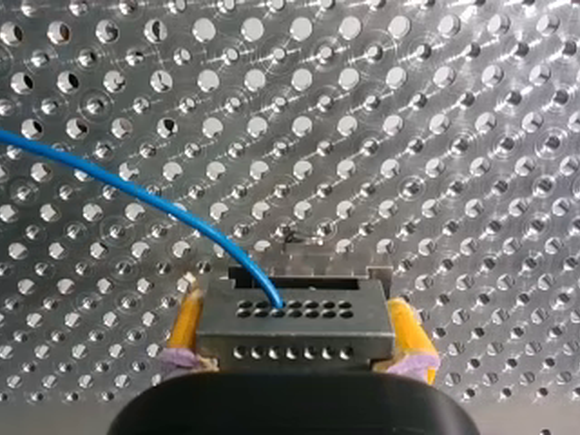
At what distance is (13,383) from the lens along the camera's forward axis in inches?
11.90

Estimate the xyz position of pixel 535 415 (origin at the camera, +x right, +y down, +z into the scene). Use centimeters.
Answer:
(13.8, 11.2, 30.6)

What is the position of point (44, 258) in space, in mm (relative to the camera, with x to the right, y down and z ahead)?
(-121, 20, 269)

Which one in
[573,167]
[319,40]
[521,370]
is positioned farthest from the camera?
[521,370]

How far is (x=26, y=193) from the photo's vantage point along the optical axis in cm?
25.8

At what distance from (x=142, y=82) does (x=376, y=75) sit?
10.0cm

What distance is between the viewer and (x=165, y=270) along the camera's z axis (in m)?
0.274

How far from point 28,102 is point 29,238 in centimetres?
6.6

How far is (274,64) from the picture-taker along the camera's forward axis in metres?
0.233

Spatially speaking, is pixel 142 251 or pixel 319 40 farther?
pixel 142 251

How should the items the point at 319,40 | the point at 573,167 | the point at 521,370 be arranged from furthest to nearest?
1. the point at 521,370
2. the point at 573,167
3. the point at 319,40

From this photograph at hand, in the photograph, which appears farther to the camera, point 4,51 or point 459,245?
point 459,245

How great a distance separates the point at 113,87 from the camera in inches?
9.36

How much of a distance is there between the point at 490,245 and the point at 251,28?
15.0cm

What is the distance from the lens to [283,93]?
9.35 inches

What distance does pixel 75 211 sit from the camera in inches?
10.21

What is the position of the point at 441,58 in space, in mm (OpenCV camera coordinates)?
(63, -66, 231)

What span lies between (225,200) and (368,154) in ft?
0.228

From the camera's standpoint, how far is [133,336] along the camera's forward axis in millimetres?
289

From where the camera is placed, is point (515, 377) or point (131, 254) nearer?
point (131, 254)

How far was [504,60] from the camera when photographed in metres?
0.232

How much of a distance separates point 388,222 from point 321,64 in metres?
0.080

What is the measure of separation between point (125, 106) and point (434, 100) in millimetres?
134
